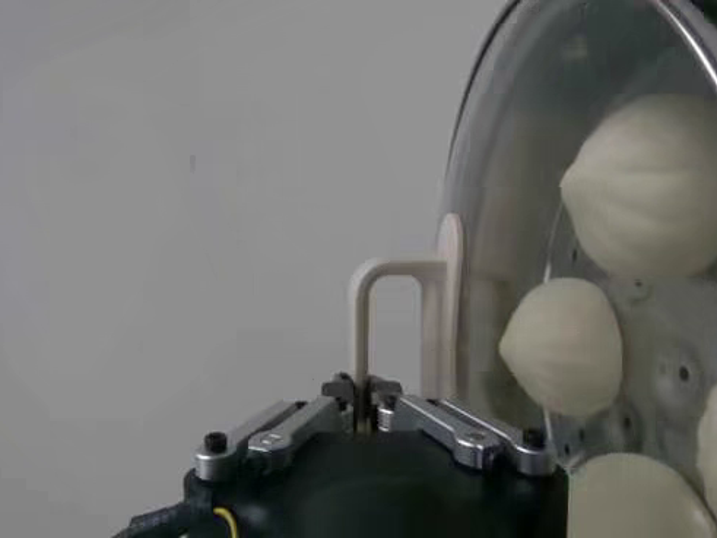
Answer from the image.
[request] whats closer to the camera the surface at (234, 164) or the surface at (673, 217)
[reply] The surface at (673, 217).
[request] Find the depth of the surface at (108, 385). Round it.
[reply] About 49 cm.
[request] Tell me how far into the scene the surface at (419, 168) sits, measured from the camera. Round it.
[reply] Somewhere near 52 cm.
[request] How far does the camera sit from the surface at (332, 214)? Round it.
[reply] Its depth is about 51 cm.
